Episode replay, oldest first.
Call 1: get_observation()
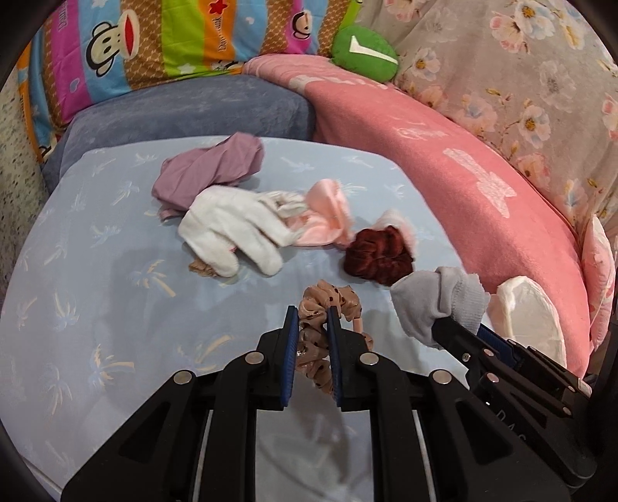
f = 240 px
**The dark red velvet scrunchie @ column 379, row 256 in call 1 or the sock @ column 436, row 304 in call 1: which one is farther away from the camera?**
dark red velvet scrunchie

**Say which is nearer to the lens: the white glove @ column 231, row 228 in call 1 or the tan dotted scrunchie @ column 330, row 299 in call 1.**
tan dotted scrunchie

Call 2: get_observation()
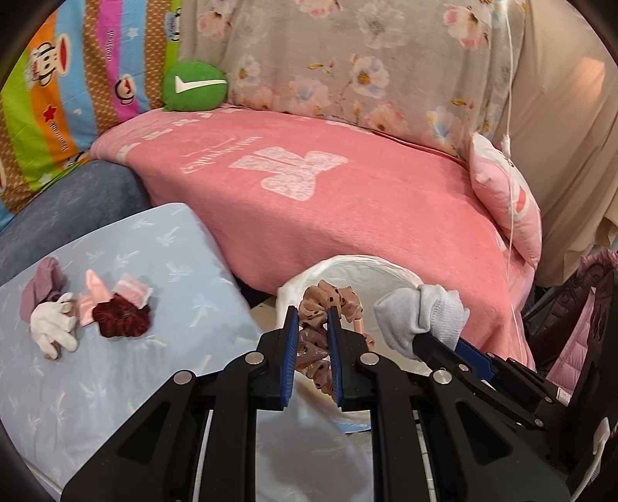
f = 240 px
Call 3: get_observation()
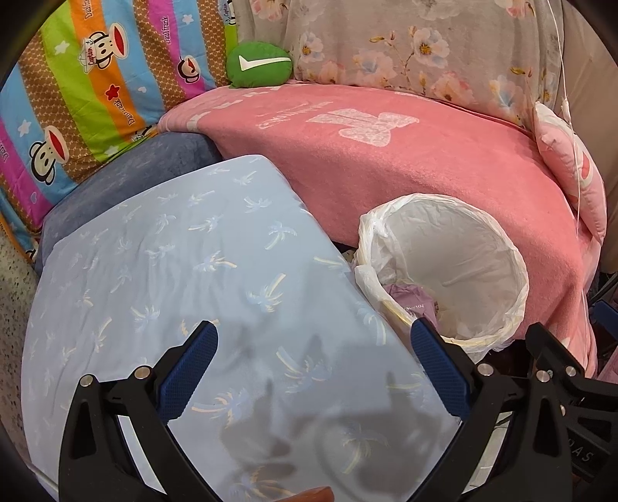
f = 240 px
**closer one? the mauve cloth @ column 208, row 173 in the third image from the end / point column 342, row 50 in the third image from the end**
mauve cloth @ column 208, row 173 in the third image from the end

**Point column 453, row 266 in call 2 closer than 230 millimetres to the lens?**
nope

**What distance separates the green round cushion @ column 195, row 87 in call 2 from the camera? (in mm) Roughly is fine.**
842

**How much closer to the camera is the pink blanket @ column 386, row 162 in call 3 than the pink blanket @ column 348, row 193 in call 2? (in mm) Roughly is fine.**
102

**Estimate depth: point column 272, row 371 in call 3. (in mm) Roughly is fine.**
195

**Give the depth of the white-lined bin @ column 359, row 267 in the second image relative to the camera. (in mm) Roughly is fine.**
390

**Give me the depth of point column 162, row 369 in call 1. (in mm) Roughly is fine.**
143

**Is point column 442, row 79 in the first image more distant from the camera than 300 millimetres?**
yep

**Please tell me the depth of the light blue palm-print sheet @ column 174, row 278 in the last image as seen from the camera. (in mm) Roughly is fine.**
267

